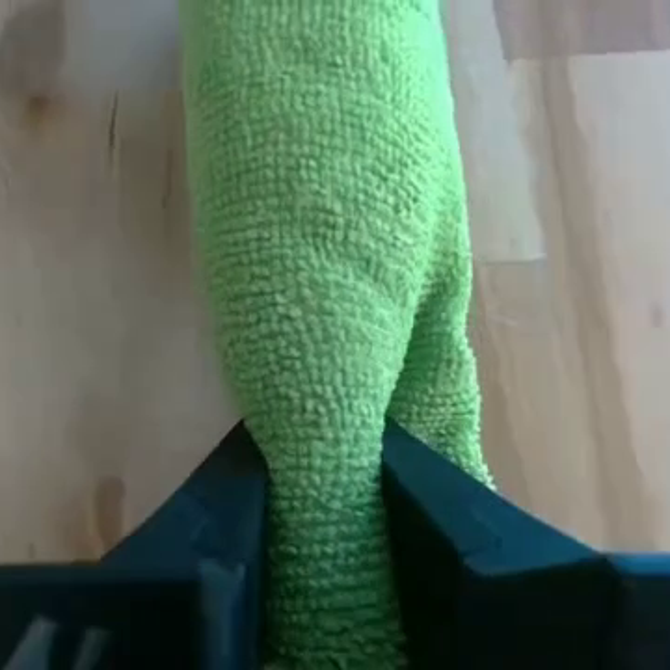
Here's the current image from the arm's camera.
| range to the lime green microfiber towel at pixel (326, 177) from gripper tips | 1.8 inches. |
